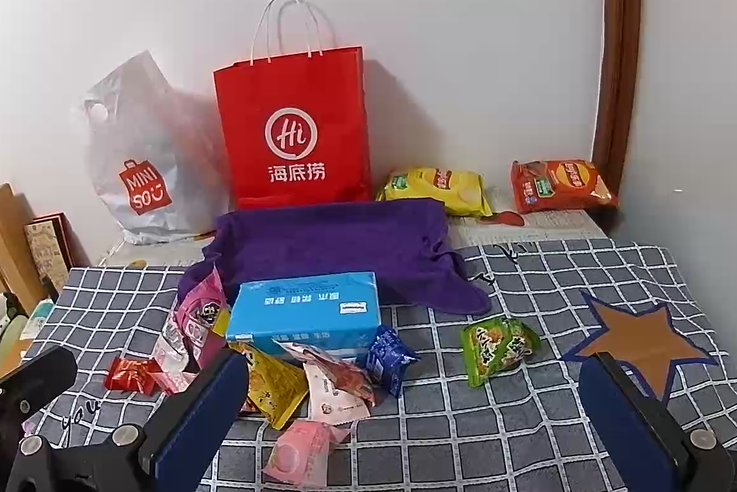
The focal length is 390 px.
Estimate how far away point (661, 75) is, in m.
0.529
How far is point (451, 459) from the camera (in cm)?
28.8
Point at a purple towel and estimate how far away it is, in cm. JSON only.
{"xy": [394, 240], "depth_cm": 57.9}
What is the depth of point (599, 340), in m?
0.387
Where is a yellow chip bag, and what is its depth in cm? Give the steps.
Position in the image: (457, 188)
Opposite edges: (384, 185), (484, 195)
Size in the image = √((484 − 384)² + (195 − 185)²) = 100 px
Physical size ≈ 16.8 cm
Distance = focal length × physical size ÷ size in the image = 390 × 16.8 ÷ 100 = 65.5 cm
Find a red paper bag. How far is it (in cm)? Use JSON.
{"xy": [292, 113], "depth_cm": 55.2}
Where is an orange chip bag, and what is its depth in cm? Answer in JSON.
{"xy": [541, 185], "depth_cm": 66.9}
